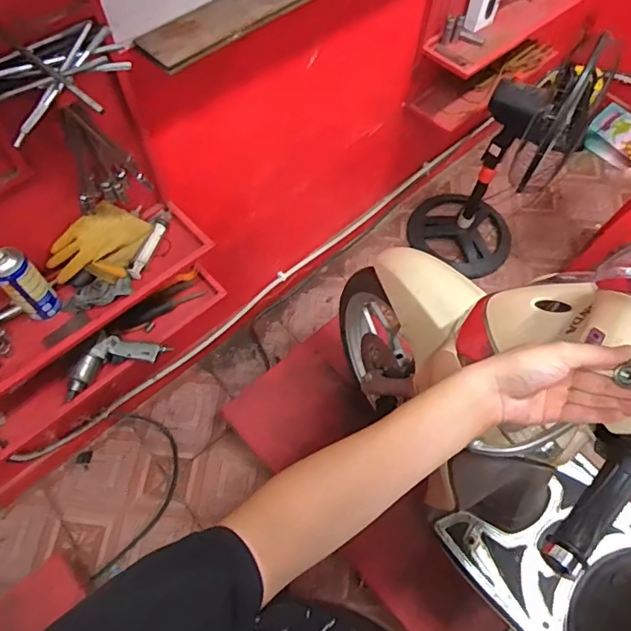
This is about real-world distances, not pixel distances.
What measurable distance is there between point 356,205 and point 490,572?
45.72 inches

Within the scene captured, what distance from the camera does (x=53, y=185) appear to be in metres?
0.846

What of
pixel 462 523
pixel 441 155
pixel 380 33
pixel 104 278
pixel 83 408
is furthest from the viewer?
pixel 441 155

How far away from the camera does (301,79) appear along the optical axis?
1.142 m

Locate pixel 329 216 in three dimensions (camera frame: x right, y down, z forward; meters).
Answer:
(0.045, -0.322, 1.645)

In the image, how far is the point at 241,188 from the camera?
1.256 meters

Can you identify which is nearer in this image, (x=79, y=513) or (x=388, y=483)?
(x=388, y=483)

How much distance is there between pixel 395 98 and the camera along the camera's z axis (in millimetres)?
1473

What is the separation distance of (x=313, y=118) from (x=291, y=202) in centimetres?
24.7

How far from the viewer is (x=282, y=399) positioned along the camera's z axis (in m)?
1.487

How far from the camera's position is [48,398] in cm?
105.5

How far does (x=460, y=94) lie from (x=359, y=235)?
568 millimetres

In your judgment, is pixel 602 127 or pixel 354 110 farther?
pixel 602 127

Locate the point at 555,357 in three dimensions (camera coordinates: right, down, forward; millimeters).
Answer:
(202, 35, 424)

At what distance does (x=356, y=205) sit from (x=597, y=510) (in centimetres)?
141.3

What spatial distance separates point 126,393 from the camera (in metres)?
1.459

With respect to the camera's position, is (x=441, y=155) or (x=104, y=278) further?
(x=441, y=155)

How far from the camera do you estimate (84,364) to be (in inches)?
41.56

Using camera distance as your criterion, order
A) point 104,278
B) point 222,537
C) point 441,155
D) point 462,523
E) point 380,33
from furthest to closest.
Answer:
point 441,155 → point 380,33 → point 462,523 → point 104,278 → point 222,537

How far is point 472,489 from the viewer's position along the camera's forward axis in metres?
0.840

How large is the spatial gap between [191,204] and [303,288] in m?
0.656

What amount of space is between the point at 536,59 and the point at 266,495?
172.6 centimetres

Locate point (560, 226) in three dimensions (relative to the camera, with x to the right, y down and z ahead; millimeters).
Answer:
(944, -342, 1939)
